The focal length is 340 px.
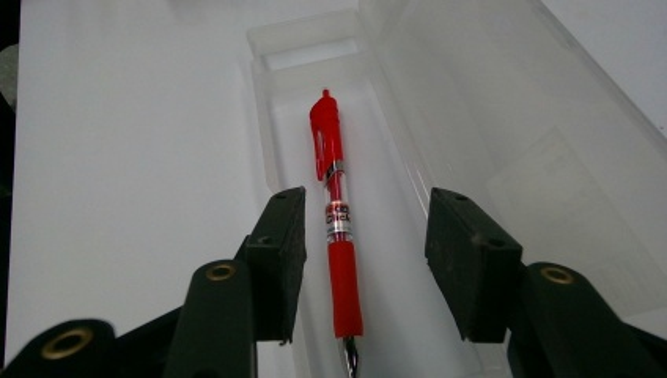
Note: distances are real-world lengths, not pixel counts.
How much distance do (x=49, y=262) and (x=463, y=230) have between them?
0.194m

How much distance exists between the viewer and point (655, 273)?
8.2cm

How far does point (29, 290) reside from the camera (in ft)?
0.529

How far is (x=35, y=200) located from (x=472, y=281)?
224mm

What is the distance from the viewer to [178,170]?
189 millimetres

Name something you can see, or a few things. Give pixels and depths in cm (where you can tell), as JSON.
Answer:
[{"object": "red pen", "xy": [339, 213], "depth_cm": 15.4}, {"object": "clear plastic case", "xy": [490, 133]}]

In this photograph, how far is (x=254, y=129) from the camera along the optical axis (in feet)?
0.651

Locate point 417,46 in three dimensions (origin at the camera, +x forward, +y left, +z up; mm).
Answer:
(223, -56, 94)

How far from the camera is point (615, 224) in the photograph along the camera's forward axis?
0.090 m

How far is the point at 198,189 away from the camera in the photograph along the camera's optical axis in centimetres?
18.2

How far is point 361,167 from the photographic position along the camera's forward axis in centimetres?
18.0

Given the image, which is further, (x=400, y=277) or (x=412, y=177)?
(x=412, y=177)

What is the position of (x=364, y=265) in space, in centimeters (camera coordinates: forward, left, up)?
(15.5, -1.5, -3.4)

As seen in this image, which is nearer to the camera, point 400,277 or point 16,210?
point 400,277

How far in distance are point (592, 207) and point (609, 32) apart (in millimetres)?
191

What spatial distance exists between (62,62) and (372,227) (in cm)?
25.2

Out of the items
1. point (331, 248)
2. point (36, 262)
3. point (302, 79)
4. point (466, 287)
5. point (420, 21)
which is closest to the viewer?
point (466, 287)

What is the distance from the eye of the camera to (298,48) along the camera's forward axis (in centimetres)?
23.0
